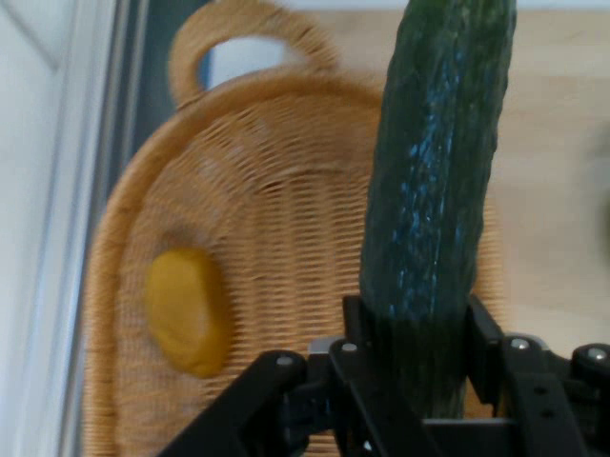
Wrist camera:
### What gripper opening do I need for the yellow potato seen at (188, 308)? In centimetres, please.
around 5.6 centimetres

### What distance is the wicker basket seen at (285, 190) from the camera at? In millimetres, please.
around 421 millimetres

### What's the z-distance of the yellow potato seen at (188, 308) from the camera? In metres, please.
around 0.378 metres

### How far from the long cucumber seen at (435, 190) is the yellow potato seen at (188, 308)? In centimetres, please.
around 26.1 centimetres

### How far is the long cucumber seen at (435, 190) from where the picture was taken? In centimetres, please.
around 15.0 centimetres

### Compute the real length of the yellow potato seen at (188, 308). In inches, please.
around 3.5 inches

